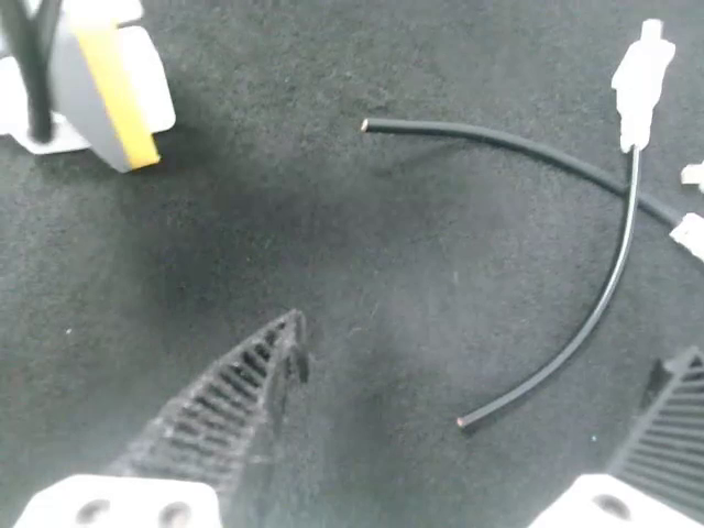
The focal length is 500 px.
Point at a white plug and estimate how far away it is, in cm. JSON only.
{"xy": [636, 81], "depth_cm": 19.7}
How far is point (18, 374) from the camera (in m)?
0.15
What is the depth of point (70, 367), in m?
0.15
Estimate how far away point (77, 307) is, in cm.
16.0
